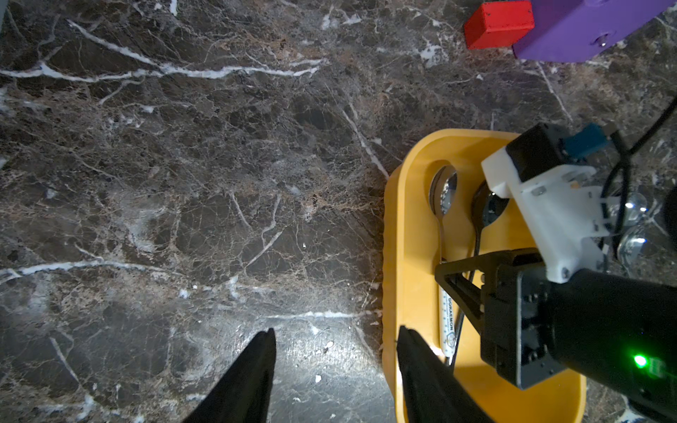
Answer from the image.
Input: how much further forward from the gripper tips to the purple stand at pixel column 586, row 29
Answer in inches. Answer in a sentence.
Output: The approach-axis offset between the TCP and the purple stand at pixel column 586, row 29 is 9 inches.
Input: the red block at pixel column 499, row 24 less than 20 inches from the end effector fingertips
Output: yes
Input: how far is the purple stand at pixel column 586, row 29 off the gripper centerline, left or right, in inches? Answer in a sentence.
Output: The lateral offset of the purple stand at pixel column 586, row 29 from the gripper fingertips is 10 inches to the right.
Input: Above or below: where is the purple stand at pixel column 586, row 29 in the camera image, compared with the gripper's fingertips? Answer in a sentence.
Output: The purple stand at pixel column 586, row 29 appears above the gripper's fingertips in the camera image.
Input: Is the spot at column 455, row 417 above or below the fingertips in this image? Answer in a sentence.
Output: The spot at column 455, row 417 appears below the fingertips in the image.
